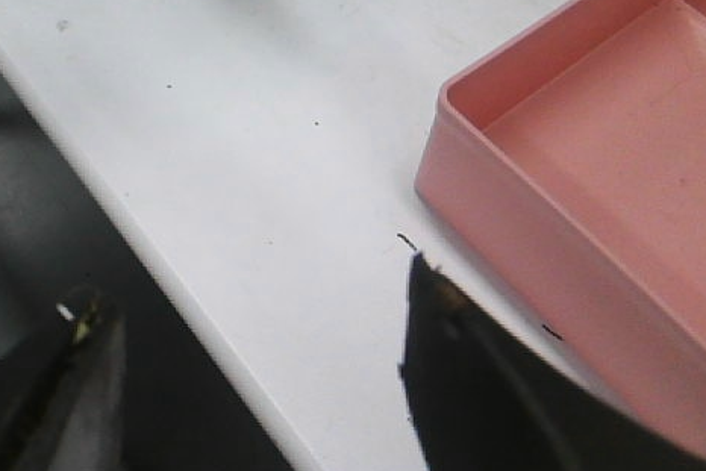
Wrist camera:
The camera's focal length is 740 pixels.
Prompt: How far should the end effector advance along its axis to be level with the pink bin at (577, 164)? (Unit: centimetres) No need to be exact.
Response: 36

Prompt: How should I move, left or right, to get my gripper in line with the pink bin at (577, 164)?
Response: right

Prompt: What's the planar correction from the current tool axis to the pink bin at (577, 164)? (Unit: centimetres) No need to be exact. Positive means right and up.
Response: [22, -12]

